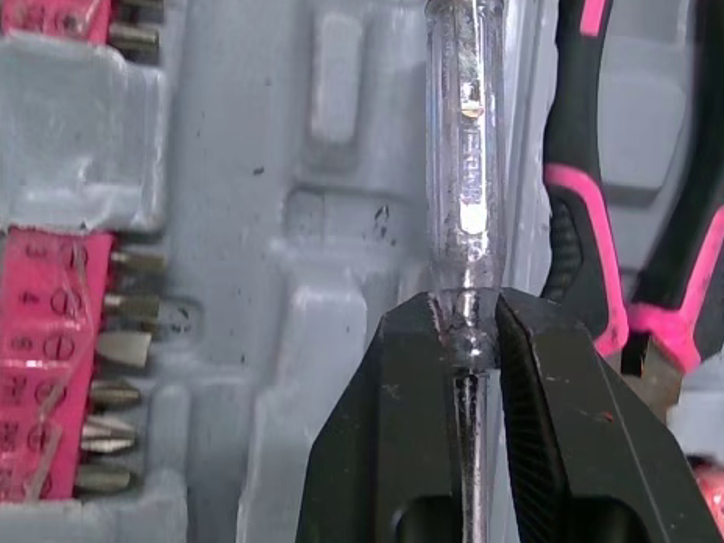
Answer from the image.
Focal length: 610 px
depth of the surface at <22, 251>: 4.0 inches
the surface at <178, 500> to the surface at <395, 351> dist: 2.5 inches
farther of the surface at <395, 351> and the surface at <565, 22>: The surface at <565, 22>
